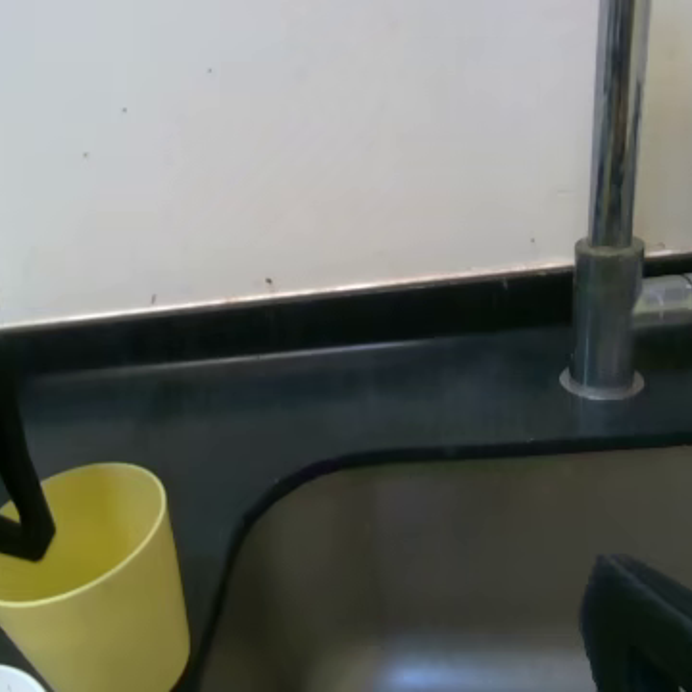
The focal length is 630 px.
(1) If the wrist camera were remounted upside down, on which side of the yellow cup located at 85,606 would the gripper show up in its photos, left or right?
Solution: left
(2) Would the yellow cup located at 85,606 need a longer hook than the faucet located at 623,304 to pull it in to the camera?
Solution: no
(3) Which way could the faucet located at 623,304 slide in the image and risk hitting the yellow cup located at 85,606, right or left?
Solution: left
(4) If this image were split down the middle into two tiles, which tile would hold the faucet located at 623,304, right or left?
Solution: right
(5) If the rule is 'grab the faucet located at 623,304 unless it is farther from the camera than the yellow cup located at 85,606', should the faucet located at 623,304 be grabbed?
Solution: no
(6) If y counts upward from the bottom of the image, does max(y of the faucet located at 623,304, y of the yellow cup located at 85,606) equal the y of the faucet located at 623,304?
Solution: yes
